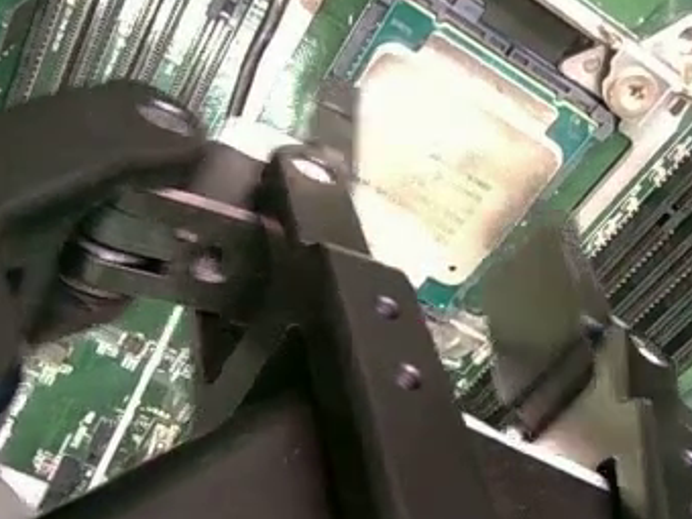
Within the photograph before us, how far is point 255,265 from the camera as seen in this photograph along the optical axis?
0.110 meters

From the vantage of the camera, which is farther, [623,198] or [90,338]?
[90,338]

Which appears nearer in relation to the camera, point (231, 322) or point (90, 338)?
point (231, 322)

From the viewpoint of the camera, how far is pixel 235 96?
0.162 meters

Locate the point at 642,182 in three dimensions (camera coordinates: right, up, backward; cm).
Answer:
(6.2, 1.6, -16.7)

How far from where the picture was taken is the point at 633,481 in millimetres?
91

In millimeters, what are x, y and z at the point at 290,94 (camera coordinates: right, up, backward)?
(-11, 32, -161)

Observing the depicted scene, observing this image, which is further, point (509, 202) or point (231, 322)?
point (509, 202)

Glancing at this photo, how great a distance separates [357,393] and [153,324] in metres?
0.131

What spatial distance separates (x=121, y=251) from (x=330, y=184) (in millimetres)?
31

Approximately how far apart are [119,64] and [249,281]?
70mm

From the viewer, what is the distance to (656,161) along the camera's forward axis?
0.164 metres

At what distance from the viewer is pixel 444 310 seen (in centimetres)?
18.5

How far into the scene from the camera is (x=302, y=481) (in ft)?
0.238

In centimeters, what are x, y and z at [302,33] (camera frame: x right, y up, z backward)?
(-0.8, 4.2, -15.5)

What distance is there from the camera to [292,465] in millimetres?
73

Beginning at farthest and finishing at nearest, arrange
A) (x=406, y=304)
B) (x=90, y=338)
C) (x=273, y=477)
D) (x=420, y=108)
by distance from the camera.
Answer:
(x=90, y=338) → (x=420, y=108) → (x=406, y=304) → (x=273, y=477)

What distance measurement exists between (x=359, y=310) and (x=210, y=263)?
0.095 feet

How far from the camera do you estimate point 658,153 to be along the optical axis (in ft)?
0.536

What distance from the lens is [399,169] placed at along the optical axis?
161mm

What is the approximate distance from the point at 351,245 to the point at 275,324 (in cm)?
1.5

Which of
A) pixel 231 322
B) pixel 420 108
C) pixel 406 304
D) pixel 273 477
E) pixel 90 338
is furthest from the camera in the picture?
pixel 90 338

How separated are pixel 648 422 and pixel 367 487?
0.048m
